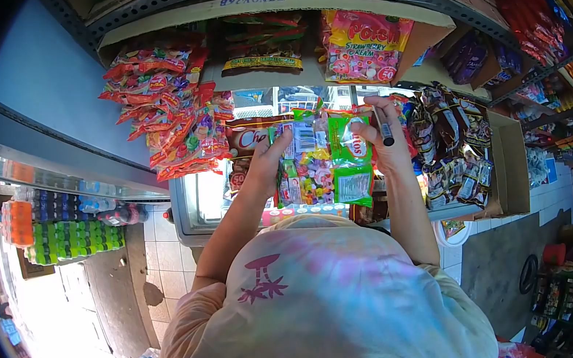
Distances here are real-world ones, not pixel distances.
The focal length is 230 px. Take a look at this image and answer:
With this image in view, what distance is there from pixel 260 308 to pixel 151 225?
55.91 inches

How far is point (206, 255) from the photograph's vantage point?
1.168 feet

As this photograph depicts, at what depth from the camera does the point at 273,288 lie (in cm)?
22.2

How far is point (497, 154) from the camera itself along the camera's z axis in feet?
2.383

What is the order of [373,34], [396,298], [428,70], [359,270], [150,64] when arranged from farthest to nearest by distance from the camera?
[428,70], [373,34], [150,64], [359,270], [396,298]

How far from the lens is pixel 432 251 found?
0.312 metres

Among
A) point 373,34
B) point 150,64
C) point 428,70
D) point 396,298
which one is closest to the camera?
point 396,298

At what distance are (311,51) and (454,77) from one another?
0.399 m

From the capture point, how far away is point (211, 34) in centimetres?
41.4

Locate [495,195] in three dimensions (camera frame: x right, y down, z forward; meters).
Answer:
(0.728, 0.049, 0.532)

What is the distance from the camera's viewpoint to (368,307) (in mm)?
195

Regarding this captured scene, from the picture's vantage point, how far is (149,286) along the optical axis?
1.222 metres

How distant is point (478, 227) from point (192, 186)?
1960 millimetres

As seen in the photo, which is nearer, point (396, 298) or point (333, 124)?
point (396, 298)

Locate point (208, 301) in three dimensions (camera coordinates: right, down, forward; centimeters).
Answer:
(-10.3, 15.1, 24.2)

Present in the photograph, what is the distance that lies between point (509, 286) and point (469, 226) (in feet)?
4.454

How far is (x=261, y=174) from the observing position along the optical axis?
1.146 ft

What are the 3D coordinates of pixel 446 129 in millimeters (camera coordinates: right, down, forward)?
(327, -109, 372)

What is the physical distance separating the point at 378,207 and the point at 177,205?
1.620 feet

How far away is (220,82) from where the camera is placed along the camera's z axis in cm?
43.6

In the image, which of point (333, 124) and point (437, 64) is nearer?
point (333, 124)

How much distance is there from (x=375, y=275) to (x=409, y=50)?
0.418 metres
